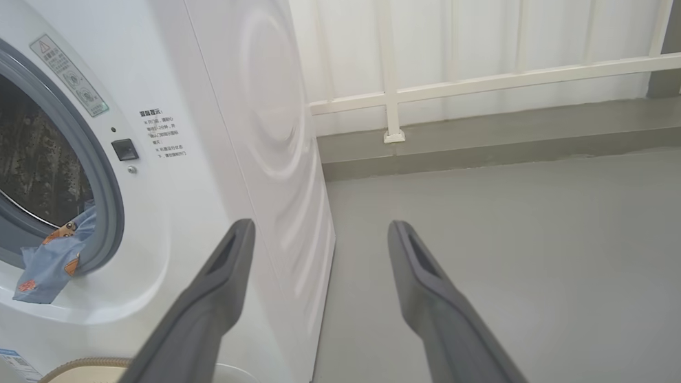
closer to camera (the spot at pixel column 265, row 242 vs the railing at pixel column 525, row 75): spot at pixel column 265, row 242
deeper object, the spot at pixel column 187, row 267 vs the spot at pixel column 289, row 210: spot at pixel column 289, row 210
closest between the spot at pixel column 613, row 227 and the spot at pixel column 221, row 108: spot at pixel column 221, row 108
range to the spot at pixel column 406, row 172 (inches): 48
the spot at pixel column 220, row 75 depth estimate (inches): 14
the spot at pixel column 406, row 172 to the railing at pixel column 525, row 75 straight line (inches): 19
